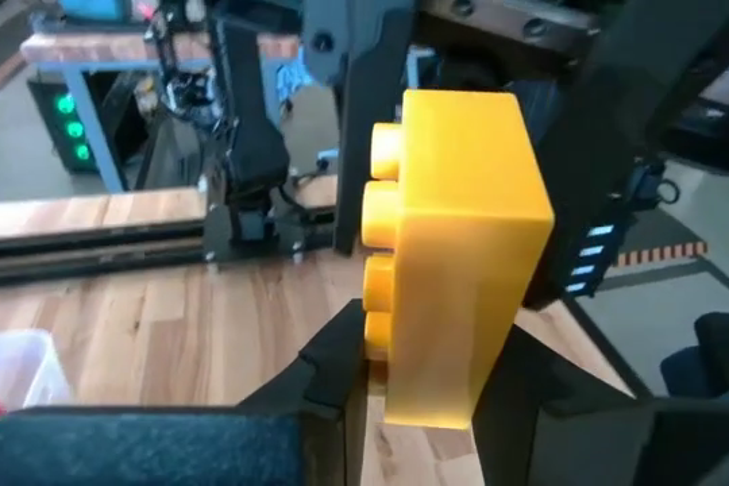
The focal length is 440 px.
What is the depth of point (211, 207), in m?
0.605
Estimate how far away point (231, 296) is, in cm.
51.8
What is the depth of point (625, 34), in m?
0.093
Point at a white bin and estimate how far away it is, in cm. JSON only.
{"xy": [0, 365], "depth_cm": 39.6}
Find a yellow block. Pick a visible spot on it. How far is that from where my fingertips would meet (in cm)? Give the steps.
Where the fingertips would meet: pixel (417, 323), depth ≈ 11.0 cm
Yellow block: pixel (456, 211), depth ≈ 6.0 cm
Forward = object depth - fingertip depth = 6.0 - 11.0 = -5.0 cm
Right of the fingertips ≈ 0.1 cm
Down from the fingertips ≈ -2.4 cm
Total distance = √(forward² + right² + down²) = √((-5.0)² + 0.1² + (-2.4)²) = 5.5 cm
